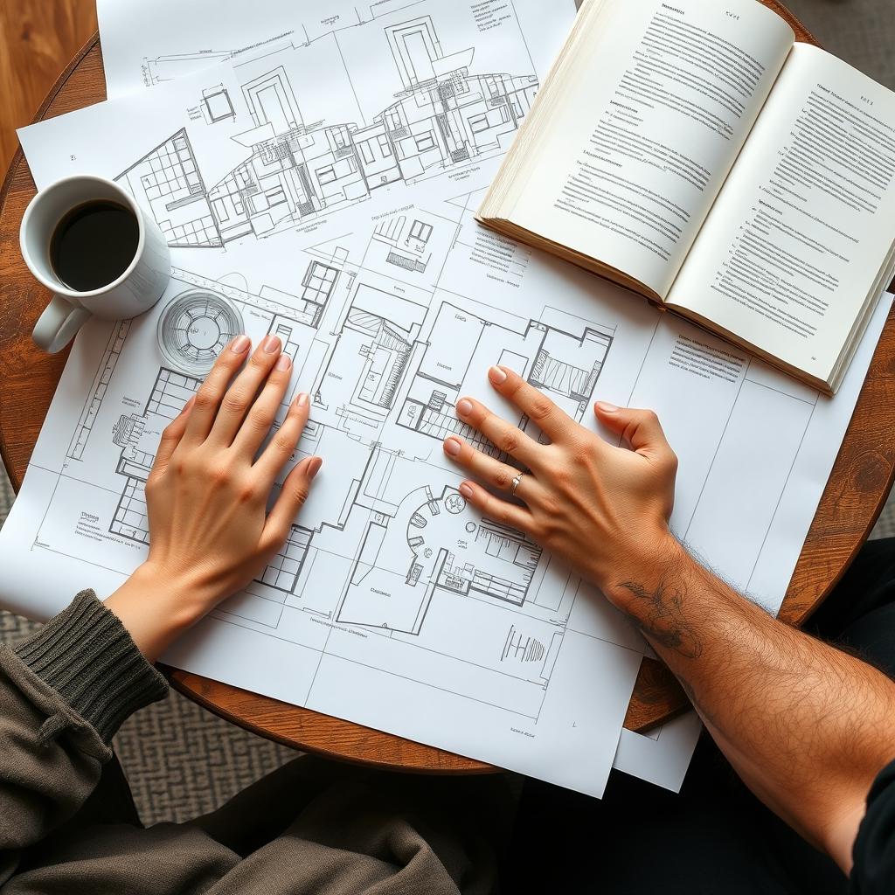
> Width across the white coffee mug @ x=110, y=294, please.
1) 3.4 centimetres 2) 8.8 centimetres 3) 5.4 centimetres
2
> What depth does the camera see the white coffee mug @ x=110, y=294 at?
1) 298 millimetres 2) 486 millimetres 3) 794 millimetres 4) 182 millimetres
3
